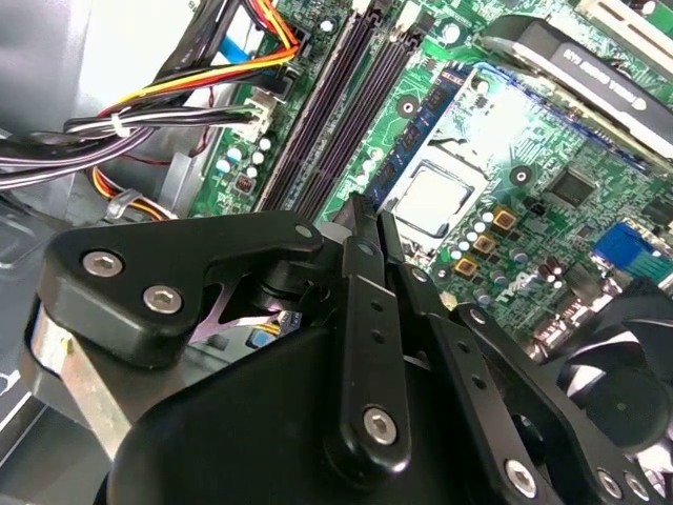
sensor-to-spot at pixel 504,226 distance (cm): 24.0
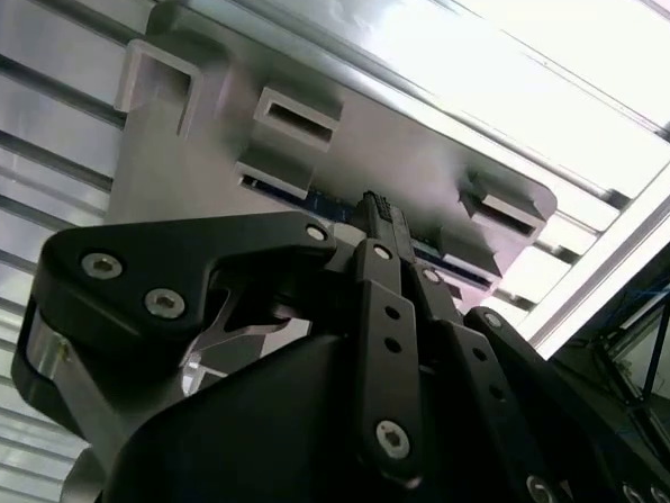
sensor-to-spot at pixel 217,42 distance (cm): 19.8
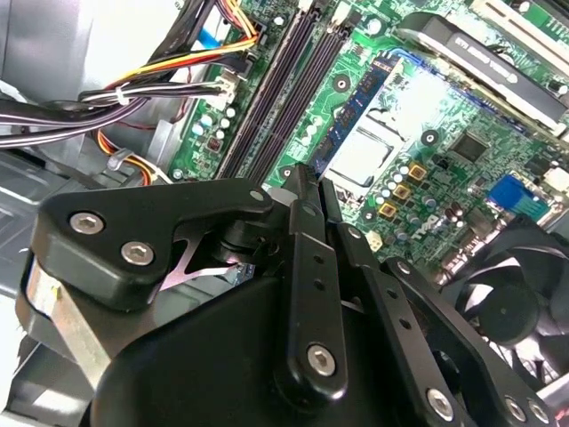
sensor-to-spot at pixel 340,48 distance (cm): 22.3
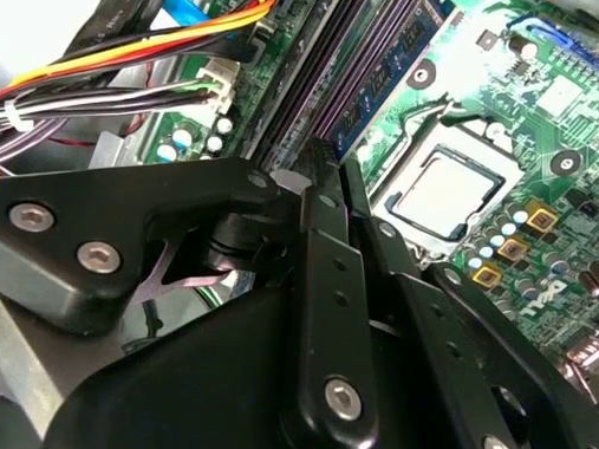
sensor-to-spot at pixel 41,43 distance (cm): 18.8
